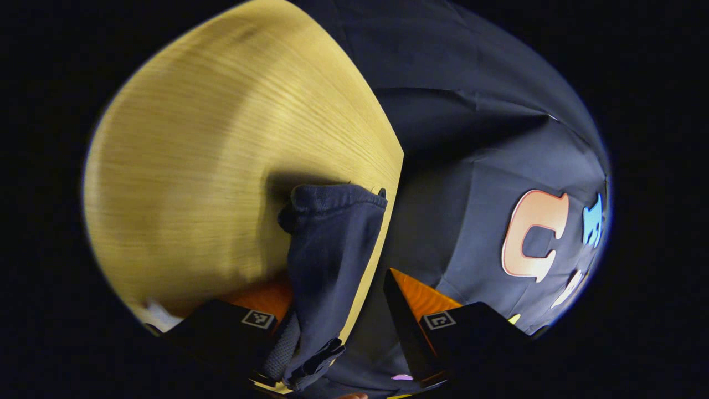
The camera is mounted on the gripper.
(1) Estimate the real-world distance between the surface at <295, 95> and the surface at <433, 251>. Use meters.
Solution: The straight-line distance between the surface at <295, 95> and the surface at <433, 251> is 0.441 m.
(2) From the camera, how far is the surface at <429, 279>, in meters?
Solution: In this image, the depth of the surface at <429, 279> is roughly 0.393 m.
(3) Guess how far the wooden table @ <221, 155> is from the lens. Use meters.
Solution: From where the picture was taken, the wooden table @ <221, 155> is about 0.065 m away.
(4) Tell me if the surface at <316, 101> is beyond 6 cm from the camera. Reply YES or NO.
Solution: YES
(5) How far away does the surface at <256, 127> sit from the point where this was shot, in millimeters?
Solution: The range from the camera to the surface at <256, 127> is 78 mm.
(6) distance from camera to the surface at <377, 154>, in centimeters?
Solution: Looking through the camera, the surface at <377, 154> is about 26.5 cm away.
